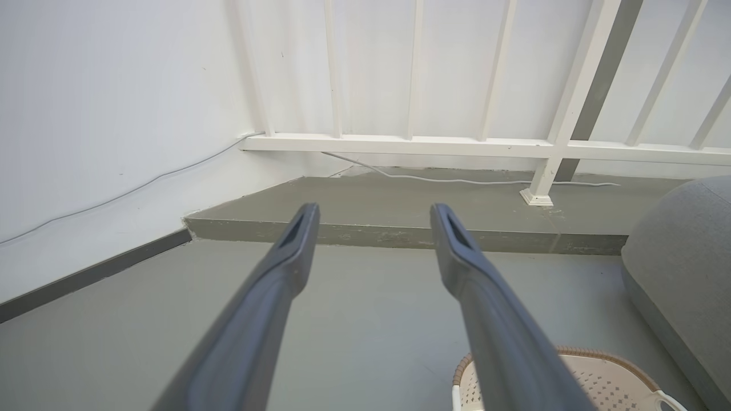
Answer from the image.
<question>the depth at pixel 491,152 in inches? Format: JSON</question>
<answer>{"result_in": 29.1}</answer>
<question>How much is the distance from pixel 153,361 to pixel 491,152 in inches? Format: JSON</question>
<answer>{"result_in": 35.2}</answer>
<question>What's the depth to pixel 342,203 in inches? Format: JSON</question>
<answer>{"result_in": 32.6}</answer>
<question>Say which is more distant from the camera: pixel 112,337 or pixel 69,27. Format: JSON</question>
<answer>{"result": "pixel 112,337"}</answer>
<question>Which is closer: pixel 486,311, pixel 153,361? Format: JSON</question>
<answer>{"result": "pixel 486,311"}</answer>
